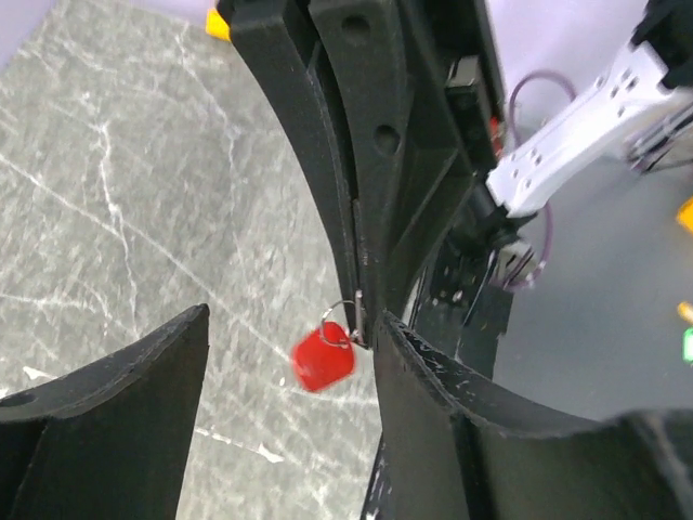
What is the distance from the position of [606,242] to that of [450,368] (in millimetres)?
738

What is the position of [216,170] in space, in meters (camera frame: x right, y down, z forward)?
(-0.192, -0.131, 0.674)

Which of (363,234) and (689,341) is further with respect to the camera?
(689,341)

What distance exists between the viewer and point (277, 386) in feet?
1.87

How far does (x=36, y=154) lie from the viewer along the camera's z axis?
2.083ft

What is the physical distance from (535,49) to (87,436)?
802mm

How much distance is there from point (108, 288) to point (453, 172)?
52.9 centimetres

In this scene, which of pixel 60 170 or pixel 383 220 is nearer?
pixel 383 220

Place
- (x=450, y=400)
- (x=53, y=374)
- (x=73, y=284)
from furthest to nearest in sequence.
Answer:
1. (x=73, y=284)
2. (x=53, y=374)
3. (x=450, y=400)

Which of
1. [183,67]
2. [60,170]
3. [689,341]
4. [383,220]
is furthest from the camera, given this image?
[183,67]

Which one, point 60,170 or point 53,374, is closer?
point 53,374

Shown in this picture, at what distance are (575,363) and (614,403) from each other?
0.220 ft

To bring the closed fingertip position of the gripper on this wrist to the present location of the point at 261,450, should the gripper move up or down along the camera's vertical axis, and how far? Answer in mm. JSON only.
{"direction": "down", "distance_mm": 204}

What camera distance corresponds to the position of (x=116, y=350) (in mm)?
551

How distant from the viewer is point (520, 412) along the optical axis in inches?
2.88

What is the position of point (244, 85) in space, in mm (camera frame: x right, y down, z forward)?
(-167, -283, 745)

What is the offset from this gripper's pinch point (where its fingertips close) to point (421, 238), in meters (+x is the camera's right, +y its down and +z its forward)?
(0.047, -0.027, 0.038)

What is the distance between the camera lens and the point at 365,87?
0.13 m

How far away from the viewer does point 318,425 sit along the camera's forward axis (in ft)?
1.84

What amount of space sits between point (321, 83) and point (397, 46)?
27 millimetres

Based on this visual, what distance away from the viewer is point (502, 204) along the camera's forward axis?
0.55 m

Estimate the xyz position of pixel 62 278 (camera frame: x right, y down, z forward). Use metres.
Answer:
(-0.367, 0.024, 0.573)

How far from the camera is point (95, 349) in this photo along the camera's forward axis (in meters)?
0.55

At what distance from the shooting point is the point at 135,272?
1.948 feet

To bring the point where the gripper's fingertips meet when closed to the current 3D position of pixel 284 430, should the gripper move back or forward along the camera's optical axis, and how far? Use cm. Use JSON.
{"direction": "forward", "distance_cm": 40.2}

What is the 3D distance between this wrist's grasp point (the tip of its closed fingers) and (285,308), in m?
0.47

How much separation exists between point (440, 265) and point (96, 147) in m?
0.52
